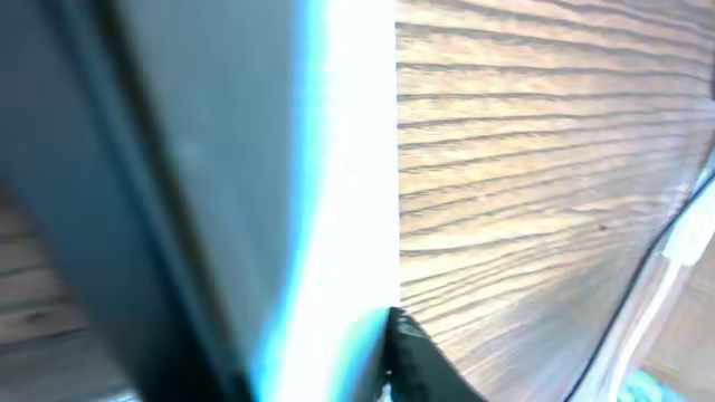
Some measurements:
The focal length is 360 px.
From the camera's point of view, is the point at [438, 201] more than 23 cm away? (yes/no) no
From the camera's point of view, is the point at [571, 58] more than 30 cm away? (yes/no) no
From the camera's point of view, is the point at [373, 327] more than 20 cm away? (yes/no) no
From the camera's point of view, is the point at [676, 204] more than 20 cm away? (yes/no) yes
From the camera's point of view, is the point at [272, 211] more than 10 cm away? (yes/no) no
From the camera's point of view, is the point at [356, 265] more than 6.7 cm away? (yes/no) yes
